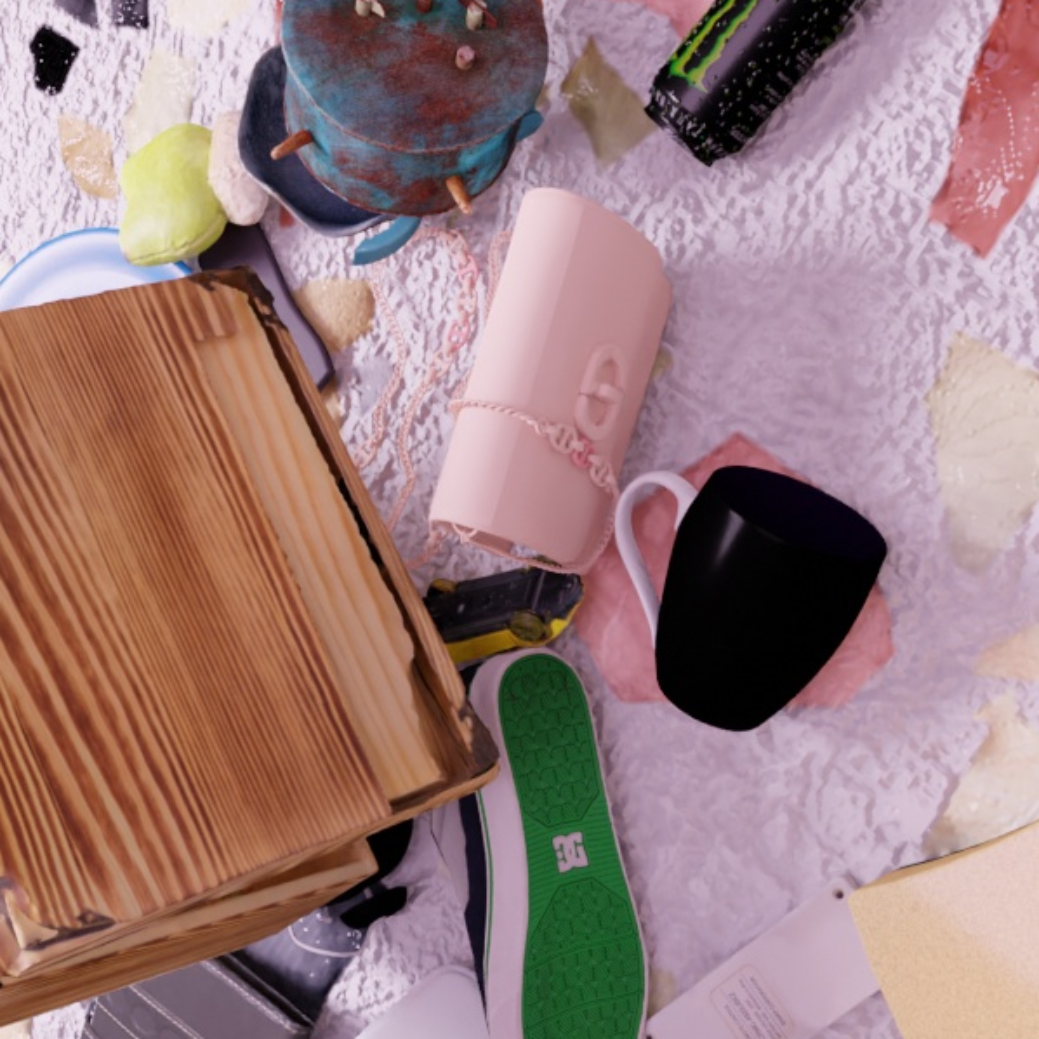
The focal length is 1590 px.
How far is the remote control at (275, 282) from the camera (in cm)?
88.5
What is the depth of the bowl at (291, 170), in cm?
82.0
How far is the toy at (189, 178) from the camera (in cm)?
87.7
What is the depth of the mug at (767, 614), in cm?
71.2
